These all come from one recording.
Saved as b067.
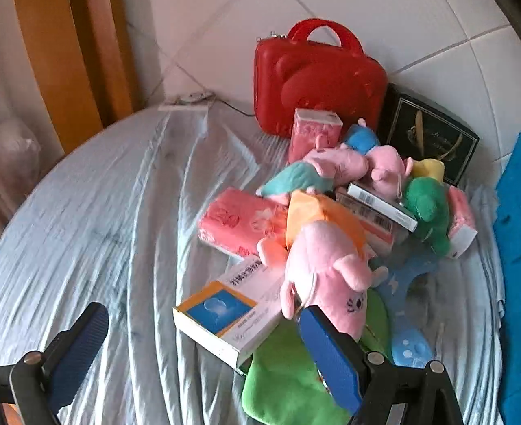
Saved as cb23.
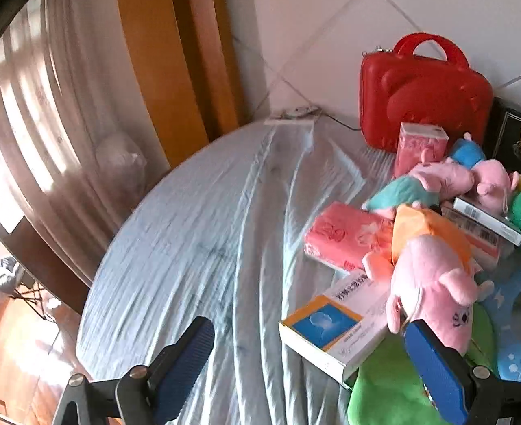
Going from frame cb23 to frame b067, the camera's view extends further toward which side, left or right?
Right

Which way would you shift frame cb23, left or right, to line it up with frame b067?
Left

